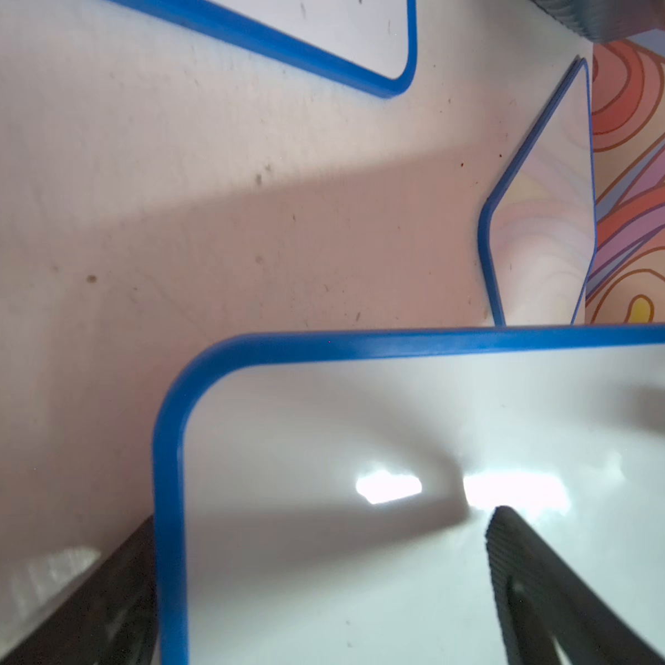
Along the tool's up/down axis, how far is the blue-edged rectangular whiteboard near (x=351, y=40) from the gripper's pointing line?
Answer: 0.11 metres up
For alignment with the blue-edged rectangular whiteboard near (x=351, y=40), would you move the gripper left or right?
Answer: right
I need the approach-axis distance from the fingertips to the blue-edged rectangular whiteboard near (x=351, y=40).
Answer: roughly 0.09 metres
